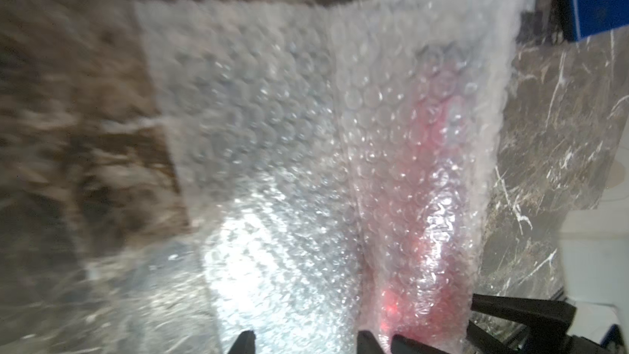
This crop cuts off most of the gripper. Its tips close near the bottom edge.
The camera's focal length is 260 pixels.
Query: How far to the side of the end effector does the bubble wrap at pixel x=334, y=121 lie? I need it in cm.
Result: It's 1.7cm to the right.
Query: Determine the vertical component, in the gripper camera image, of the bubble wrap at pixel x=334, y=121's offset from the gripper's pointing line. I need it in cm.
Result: Go 6.0cm up.
